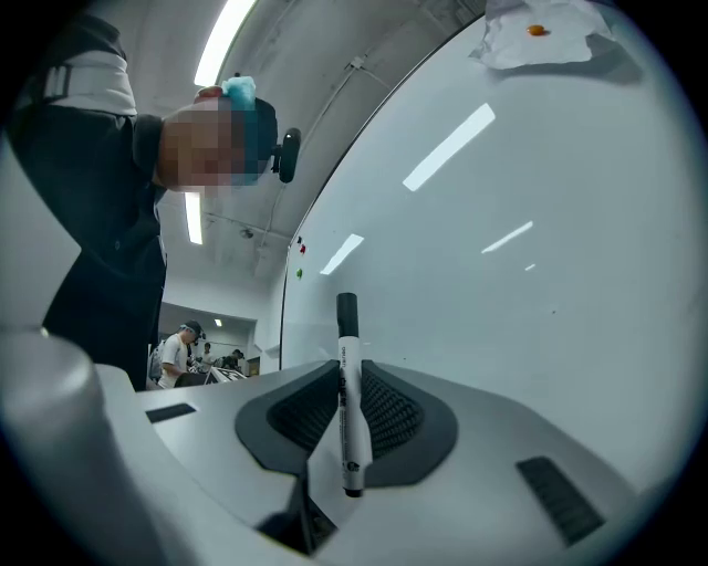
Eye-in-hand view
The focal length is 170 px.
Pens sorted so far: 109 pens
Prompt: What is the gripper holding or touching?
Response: It has a white marker with a black cap between its jaws.

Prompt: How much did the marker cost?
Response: Can't tell from the photo.

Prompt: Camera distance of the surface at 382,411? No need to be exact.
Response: Close to 0.08 m.

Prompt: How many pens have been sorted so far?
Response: 109 pens have been sorted so far.

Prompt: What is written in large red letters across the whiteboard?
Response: There are no large red letters on the whiteboard; it has no writing that can be seen.

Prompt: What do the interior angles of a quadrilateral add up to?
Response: The interior angles of a quadrilateral add up to 360 degrees.

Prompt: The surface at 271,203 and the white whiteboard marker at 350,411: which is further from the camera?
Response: The surface at 271,203 is the more distant one.

